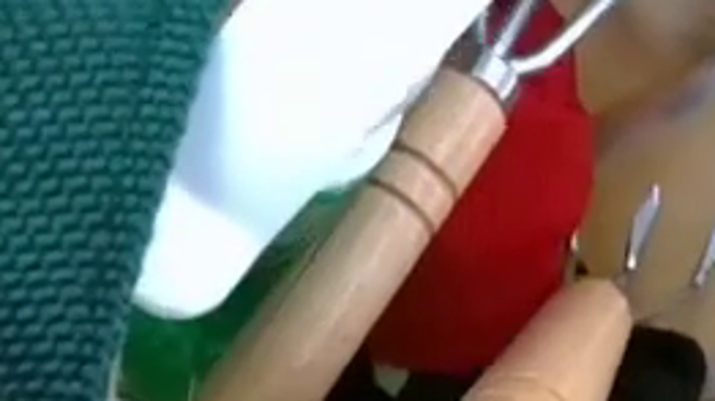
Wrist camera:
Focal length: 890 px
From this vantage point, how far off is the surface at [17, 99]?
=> Approx. 0.074m.
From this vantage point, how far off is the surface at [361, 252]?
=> Approx. 0.124m.
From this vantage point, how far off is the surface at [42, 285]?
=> Approx. 0.073m.
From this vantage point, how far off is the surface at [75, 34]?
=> Approx. 0.076m.
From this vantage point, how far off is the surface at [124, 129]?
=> Approx. 0.074m.
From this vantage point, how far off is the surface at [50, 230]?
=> Approx. 0.073m.
